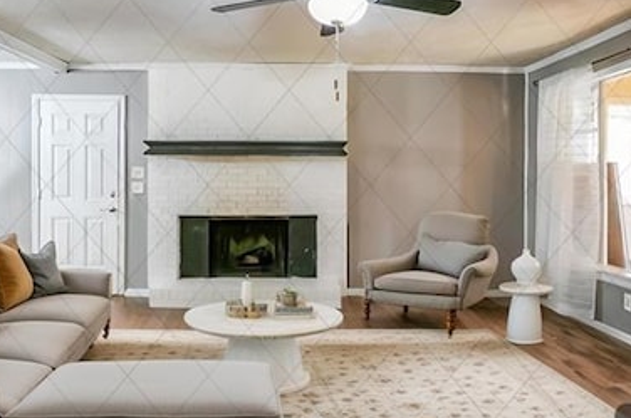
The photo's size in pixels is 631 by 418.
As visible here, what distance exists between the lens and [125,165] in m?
5.88

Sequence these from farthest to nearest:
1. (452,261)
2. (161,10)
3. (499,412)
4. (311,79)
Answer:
1. (311,79)
2. (452,261)
3. (161,10)
4. (499,412)

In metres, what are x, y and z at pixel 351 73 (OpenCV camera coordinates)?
(0.34, -1.27, 5.84)

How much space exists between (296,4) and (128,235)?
10.2 feet

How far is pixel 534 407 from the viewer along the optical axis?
3086 mm

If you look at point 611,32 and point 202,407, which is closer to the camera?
point 202,407

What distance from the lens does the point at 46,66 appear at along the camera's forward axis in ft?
18.0

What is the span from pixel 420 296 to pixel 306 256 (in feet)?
4.68

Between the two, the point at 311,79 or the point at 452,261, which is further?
the point at 311,79

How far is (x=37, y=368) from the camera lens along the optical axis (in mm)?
2579

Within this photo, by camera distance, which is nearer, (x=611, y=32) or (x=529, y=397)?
(x=529, y=397)

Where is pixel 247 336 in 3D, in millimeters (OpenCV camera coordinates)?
(-339, 636, 3190)

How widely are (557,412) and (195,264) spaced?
3.50 m

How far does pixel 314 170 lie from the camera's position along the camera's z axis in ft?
18.6

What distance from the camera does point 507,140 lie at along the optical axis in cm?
592

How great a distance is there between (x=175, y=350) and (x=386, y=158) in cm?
276

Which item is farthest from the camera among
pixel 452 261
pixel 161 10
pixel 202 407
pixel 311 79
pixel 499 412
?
pixel 311 79

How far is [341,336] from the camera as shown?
4.44m

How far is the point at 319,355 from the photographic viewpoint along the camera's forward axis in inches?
157

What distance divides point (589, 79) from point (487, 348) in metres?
2.13

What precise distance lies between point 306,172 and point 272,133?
46cm

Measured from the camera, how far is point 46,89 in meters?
5.88

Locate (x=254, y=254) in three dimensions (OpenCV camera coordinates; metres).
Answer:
(-0.55, 0.41, 5.74)
